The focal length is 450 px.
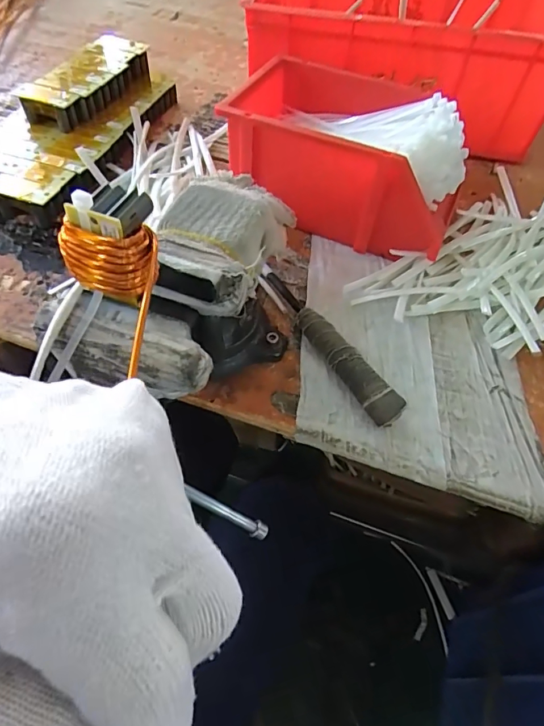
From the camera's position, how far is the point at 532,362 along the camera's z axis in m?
0.42

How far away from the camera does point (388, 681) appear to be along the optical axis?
36.42 inches

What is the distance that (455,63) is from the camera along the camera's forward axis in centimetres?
54.5

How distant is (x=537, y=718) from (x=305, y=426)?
590 mm

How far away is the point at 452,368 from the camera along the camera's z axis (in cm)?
41.4

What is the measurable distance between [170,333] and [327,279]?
250 millimetres

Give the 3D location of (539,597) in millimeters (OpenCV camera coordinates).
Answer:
(410, 361, 692)

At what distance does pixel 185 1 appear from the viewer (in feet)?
2.92

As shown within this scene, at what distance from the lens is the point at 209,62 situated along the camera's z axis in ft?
2.44

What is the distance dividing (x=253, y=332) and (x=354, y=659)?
0.85 metres

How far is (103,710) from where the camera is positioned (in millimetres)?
103

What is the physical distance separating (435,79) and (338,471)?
0.74 meters

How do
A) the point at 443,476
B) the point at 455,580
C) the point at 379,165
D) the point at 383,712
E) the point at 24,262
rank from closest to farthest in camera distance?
1. the point at 443,476
2. the point at 379,165
3. the point at 24,262
4. the point at 383,712
5. the point at 455,580

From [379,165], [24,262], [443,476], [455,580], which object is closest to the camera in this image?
[443,476]

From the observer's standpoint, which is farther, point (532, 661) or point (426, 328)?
point (532, 661)

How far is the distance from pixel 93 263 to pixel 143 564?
0.582 ft

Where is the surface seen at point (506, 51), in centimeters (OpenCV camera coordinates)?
(27.5, -36.5, 52.8)

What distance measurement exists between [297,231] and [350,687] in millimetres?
902

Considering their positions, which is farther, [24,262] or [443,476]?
[24,262]

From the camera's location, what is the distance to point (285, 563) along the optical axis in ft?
3.44

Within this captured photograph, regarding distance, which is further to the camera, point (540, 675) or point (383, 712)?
point (383, 712)

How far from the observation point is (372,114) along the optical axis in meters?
0.50

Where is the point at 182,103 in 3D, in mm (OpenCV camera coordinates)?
(-132, -385, 666)
